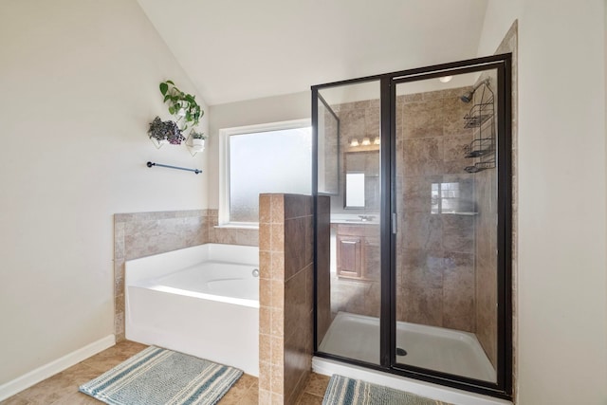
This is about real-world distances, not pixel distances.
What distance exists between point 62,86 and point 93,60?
1.13 feet

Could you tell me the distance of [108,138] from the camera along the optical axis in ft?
6.68

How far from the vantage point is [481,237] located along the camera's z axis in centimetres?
181

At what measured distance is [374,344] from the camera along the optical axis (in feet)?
5.95

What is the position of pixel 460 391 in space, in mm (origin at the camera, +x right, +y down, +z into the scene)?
(914, 1099, 1451)

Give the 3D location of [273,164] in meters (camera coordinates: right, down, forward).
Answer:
(-0.35, -0.44, 2.92)

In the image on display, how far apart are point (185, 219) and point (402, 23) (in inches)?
109

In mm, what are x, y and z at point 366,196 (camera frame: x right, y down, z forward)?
(543, -49, 2145)

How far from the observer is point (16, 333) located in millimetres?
1538

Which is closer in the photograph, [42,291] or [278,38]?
[42,291]

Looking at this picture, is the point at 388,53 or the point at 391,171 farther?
the point at 388,53

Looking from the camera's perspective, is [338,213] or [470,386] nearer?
[470,386]

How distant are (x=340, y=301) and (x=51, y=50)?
2.81 m

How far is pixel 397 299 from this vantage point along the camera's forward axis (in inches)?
80.0

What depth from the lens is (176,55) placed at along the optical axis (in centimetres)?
261

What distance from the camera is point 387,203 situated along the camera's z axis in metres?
1.65

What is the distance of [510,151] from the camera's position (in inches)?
54.9

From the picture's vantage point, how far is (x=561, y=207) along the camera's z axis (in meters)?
0.91

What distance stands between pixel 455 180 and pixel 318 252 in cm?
123

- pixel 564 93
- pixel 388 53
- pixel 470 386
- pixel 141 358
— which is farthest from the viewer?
pixel 388 53

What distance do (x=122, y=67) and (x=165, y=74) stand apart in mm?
442

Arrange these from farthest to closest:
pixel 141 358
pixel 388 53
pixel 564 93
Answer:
pixel 388 53
pixel 141 358
pixel 564 93

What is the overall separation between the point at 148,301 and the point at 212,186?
4.90ft
